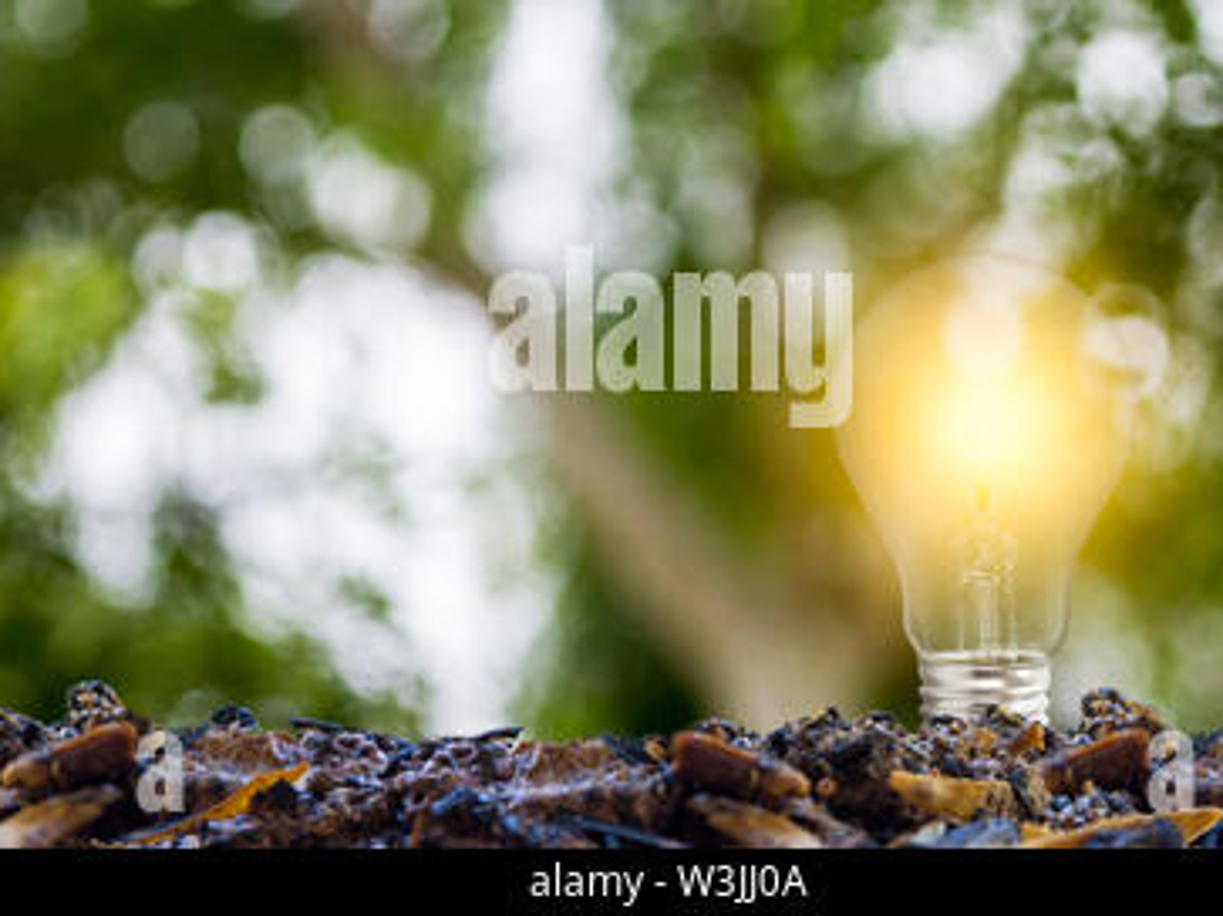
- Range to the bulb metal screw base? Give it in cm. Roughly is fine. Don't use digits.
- forty-nine centimetres
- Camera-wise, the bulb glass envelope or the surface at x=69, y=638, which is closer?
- the bulb glass envelope
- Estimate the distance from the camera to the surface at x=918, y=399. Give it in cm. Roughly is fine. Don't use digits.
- fifty-nine centimetres
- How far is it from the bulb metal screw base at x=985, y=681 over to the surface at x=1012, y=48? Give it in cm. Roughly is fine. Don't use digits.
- twenty-seven centimetres
